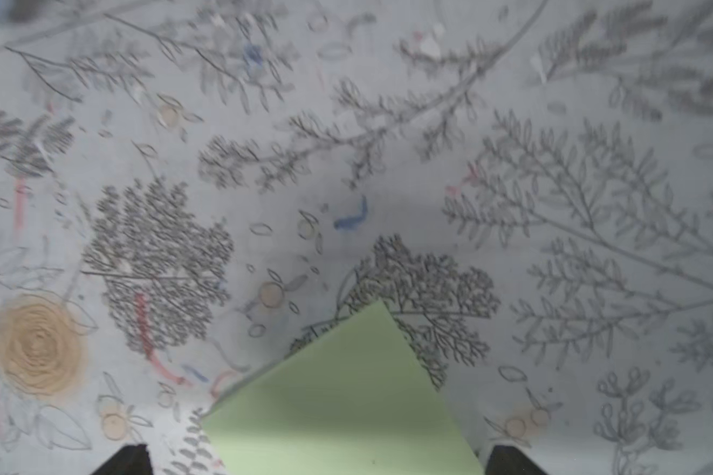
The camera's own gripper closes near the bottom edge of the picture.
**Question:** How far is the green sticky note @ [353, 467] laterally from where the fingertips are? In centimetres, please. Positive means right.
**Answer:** 1.1

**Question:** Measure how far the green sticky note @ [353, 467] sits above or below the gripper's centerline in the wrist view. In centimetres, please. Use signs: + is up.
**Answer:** -2.4

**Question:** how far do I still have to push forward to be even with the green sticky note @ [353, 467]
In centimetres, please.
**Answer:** 1.7

